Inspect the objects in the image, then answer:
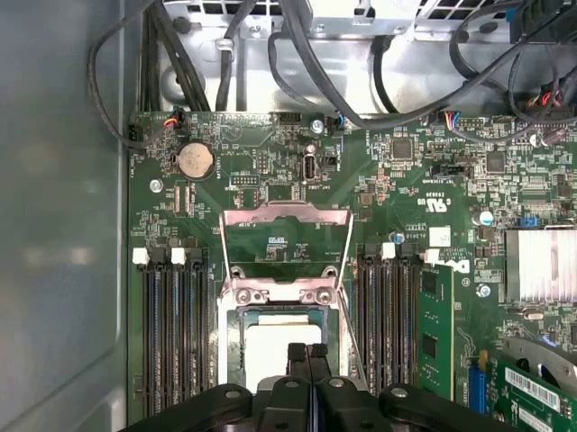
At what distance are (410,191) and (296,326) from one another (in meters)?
0.104

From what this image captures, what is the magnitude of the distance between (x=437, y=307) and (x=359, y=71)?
151mm

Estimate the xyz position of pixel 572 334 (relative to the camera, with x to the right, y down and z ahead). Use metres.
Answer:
(0.173, 0.070, 0.215)

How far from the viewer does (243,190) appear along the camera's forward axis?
211 mm

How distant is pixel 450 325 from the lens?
180mm

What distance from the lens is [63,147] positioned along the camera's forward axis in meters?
0.147

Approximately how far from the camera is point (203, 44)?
0.230 meters

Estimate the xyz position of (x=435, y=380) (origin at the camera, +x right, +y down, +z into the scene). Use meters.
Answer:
(0.080, 0.086, 0.189)

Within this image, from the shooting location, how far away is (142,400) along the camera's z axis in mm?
204

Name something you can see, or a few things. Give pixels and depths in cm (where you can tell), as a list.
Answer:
- green card [435, 328]: 19.1 cm
- cpu cover [285, 213]

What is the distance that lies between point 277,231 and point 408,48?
148mm

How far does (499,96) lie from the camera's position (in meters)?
0.231

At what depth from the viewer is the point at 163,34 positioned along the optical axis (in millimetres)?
218

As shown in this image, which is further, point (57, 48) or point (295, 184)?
point (295, 184)

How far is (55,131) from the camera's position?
141mm

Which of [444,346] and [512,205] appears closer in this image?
[444,346]

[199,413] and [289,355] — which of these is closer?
[199,413]

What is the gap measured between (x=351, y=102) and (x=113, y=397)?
223mm
